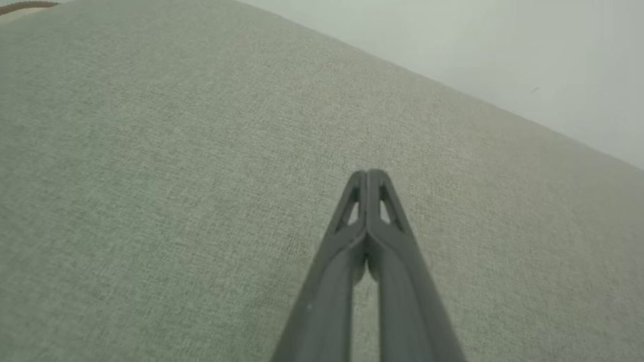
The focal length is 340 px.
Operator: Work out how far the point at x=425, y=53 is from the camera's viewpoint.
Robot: ~569 millimetres
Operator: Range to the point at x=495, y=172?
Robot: ~273 millimetres
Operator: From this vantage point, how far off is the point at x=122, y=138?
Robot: ~205 millimetres
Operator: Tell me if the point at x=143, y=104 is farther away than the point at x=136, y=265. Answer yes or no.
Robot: yes
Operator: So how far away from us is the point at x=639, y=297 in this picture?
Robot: ~215 millimetres
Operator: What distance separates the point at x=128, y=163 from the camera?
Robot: ~195 millimetres
